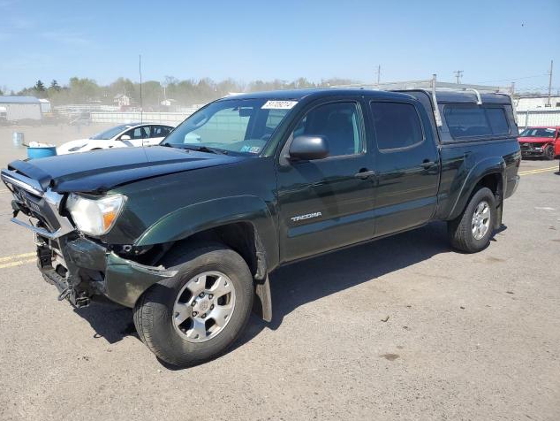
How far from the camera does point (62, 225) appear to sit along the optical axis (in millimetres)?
2990

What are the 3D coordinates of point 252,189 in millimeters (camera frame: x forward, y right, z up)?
(3348, -200, 150)

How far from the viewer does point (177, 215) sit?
294cm

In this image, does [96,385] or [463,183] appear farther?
[463,183]

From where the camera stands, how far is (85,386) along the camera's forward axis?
9.85ft

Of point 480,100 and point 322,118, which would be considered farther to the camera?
point 480,100

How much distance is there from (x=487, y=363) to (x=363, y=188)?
170 cm

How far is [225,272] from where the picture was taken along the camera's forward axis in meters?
3.25

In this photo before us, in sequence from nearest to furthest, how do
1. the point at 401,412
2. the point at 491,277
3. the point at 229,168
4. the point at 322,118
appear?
the point at 401,412
the point at 229,168
the point at 322,118
the point at 491,277

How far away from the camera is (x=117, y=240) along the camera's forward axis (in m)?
2.80

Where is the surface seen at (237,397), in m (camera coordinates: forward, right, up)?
(2.89, -0.27, -1.16)

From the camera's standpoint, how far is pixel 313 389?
2.97m

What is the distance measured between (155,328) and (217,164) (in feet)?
3.91

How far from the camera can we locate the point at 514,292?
4631mm

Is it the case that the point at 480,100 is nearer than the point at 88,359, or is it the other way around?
the point at 88,359

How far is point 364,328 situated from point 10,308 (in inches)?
122

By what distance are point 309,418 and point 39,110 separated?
74.6 metres

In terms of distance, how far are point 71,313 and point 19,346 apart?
0.59 meters

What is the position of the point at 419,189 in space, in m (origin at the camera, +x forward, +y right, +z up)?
(4.77, 1.43, 0.21)

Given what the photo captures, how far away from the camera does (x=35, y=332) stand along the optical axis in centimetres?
368

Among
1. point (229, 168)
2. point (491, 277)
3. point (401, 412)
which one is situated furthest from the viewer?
point (491, 277)

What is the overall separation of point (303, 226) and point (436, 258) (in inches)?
103

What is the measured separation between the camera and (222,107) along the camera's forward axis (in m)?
4.55
